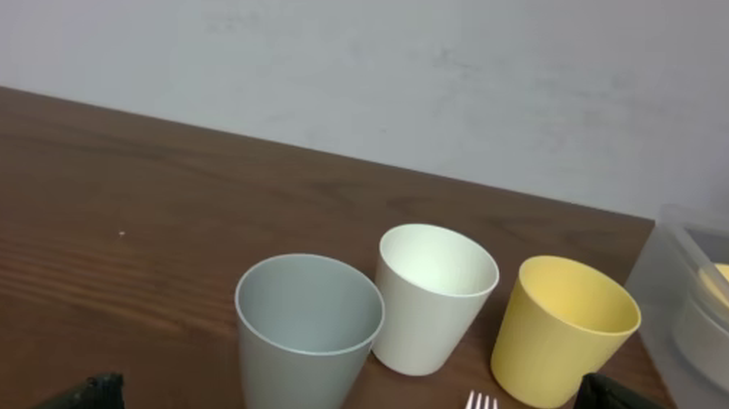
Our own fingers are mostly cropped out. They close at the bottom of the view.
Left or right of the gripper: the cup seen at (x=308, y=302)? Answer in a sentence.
In the photo, the cup seen at (x=308, y=302) is found to the left of the gripper.

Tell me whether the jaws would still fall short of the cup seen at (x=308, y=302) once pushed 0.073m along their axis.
yes

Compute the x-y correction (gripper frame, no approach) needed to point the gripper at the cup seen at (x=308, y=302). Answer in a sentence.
To center the cup seen at (x=308, y=302) on the tool axis, the gripper moves 0.021m to the left and 0.092m down.

